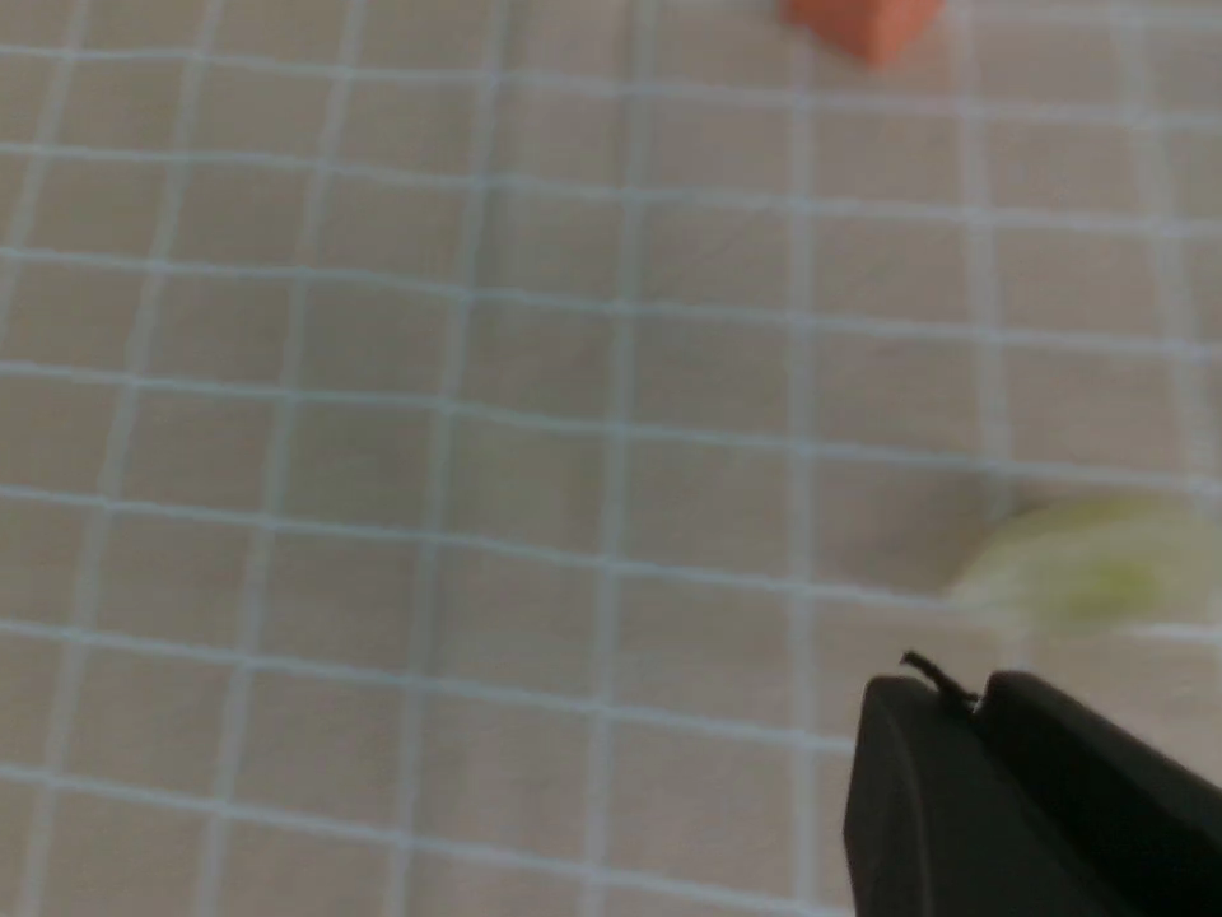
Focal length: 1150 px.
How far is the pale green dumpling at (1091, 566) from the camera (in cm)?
28.5
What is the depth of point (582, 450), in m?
0.316
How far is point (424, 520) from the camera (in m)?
0.315
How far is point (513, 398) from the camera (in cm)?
32.5
